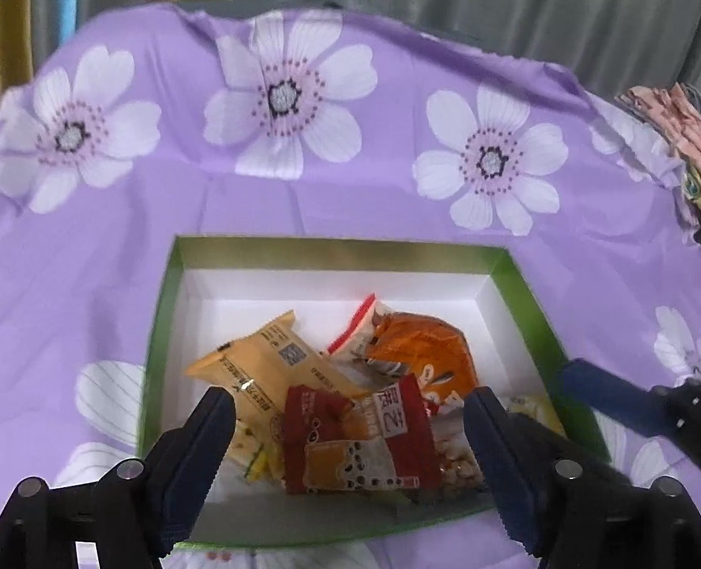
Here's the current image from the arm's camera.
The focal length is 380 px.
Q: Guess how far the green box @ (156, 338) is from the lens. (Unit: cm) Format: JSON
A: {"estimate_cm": 19.7}
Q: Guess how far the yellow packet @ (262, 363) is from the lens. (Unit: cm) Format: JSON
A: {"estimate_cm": 21.6}
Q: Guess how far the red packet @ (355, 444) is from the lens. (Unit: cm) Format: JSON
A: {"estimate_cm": 18.4}
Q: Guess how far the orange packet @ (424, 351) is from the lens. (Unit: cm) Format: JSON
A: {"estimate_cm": 24.0}
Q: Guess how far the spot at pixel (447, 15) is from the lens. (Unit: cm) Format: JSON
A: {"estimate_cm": 75.2}
